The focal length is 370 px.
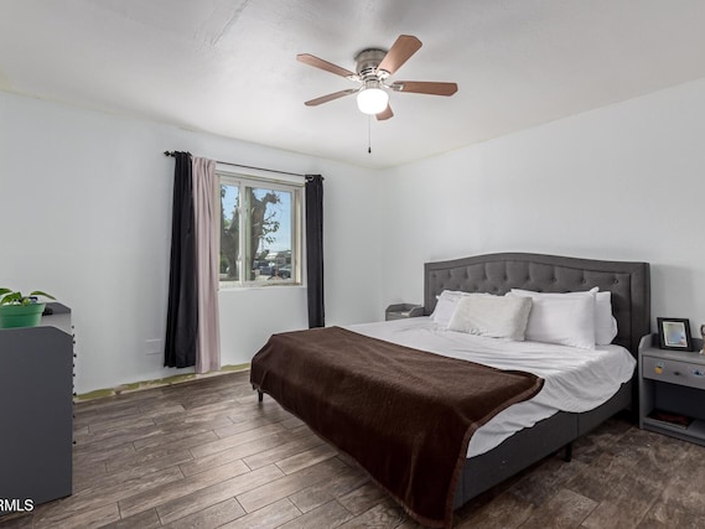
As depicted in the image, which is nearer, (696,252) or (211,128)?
(696,252)

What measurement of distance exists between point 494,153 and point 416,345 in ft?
7.75

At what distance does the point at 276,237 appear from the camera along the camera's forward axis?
14.7ft

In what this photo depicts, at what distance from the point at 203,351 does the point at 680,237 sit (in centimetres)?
415

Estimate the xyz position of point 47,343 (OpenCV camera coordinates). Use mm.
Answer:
(-1531, 398, 1822)

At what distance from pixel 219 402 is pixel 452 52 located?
10.5 ft

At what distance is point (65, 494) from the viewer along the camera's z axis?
73.7 inches

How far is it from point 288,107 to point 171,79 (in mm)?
907

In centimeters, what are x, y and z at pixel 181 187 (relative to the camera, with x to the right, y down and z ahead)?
(-167, -75, 358)

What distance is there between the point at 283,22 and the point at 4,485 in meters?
2.70

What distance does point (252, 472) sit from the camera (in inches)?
84.3

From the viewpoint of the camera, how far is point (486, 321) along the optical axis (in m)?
3.22

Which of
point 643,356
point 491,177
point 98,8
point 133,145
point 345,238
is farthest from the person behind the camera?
point 345,238

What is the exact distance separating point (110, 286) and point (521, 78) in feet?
12.4

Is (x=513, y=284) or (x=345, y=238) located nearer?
(x=513, y=284)

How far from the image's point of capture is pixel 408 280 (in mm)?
5004

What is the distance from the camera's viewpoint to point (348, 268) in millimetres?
5055

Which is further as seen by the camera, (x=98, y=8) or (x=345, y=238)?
(x=345, y=238)

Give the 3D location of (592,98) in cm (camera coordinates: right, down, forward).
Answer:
(193, -134, 305)

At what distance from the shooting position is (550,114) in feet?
11.1

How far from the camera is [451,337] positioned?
126 inches

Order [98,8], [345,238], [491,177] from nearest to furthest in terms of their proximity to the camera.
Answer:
[98,8], [491,177], [345,238]

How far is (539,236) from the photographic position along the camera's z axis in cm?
365
